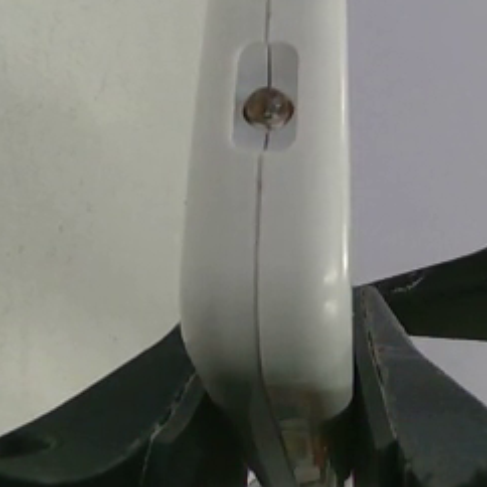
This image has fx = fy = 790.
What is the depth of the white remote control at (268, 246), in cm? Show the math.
Real span ≈ 1.6 cm
Edges: (182, 246), (349, 246)
Span in the image = 349 - 182 = 167 px
Depth = focal length × real span / span in the image = 790 × 1.6 / 167 = 7.6 cm
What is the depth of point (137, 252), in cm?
52.0
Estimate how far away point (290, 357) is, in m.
0.077
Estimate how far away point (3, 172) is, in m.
0.362
